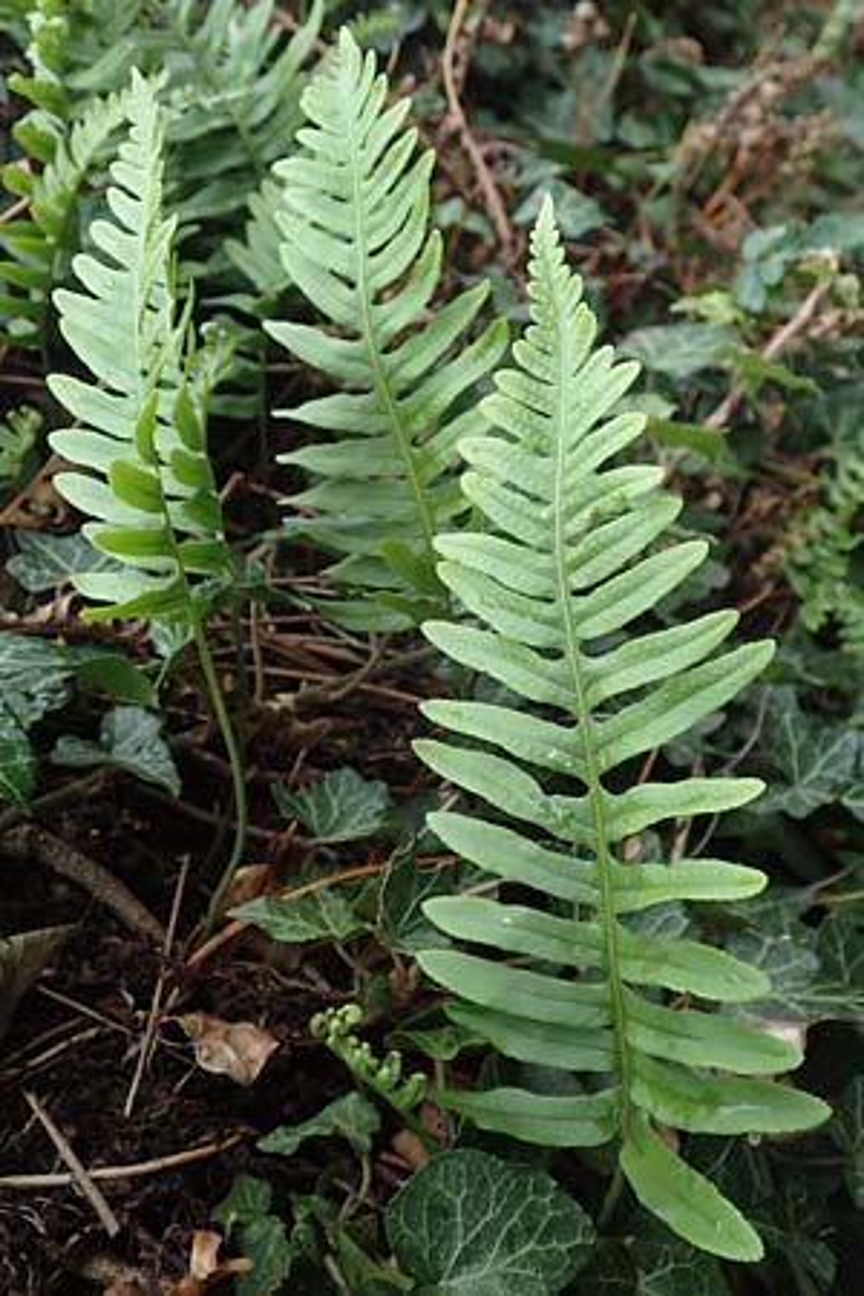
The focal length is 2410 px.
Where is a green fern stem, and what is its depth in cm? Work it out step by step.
Pixel: (597, 787)
Edges: (563, 312), (606, 1219)
Size in pixels = sqrt((606 - 563)^2 + (1219 - 312)^2) = 908 px
True size ≈ 21.1 cm
Distance = focal length * true size / size in pixels = 2410 * 21.1 / 908 = 56.0 cm
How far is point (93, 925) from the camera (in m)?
0.646
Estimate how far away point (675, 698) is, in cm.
55.9
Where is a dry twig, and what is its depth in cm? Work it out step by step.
Pixel: (76, 1167)
Edges: (27, 1092), (116, 1234)
Size in pixels = sqrt((116 - 27)^2 + (1234 - 1092)^2) = 168 px
True size ≈ 4.1 cm
Distance = focal length * true size / size in pixels = 2410 * 4.1 / 168 = 58.8 cm
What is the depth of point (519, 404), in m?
0.572
